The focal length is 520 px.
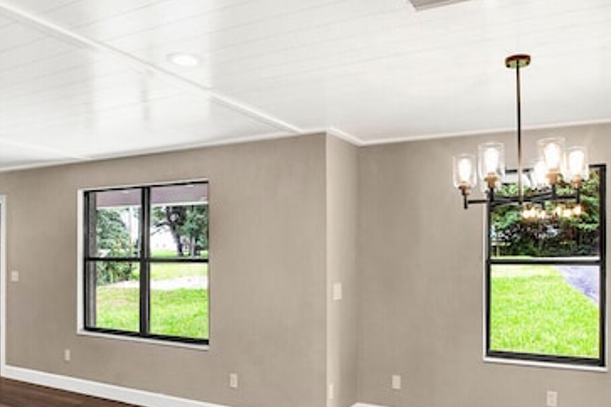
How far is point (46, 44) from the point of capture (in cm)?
259

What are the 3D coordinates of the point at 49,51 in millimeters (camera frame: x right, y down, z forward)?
(-1227, -719, 2678)

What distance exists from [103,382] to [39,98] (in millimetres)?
3092

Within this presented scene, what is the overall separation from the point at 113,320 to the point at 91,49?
3.62 meters

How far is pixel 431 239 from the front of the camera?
169 inches

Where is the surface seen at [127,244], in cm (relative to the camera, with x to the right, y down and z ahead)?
(-185, 45, 554)

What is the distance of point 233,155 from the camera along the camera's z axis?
4717mm

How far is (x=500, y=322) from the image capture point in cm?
406

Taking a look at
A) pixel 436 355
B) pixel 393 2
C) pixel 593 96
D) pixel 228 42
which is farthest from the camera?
pixel 436 355

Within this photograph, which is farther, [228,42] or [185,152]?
[185,152]

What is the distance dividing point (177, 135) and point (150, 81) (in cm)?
144

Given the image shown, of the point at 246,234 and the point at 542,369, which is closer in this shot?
the point at 542,369

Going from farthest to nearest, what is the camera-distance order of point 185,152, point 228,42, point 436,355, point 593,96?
point 185,152, point 436,355, point 593,96, point 228,42

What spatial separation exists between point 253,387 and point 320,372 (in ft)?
2.27

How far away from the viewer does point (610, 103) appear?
3.38m

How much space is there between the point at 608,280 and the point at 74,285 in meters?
5.06

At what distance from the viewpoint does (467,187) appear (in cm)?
283

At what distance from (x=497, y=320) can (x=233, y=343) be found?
224 cm

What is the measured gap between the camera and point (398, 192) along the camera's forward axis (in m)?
4.47

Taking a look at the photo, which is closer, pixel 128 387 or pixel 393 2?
pixel 393 2

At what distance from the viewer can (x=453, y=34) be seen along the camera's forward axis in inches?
93.6

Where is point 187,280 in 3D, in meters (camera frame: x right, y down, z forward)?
(-1.15, 0.76, 5.13)

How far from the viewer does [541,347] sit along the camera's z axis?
393cm
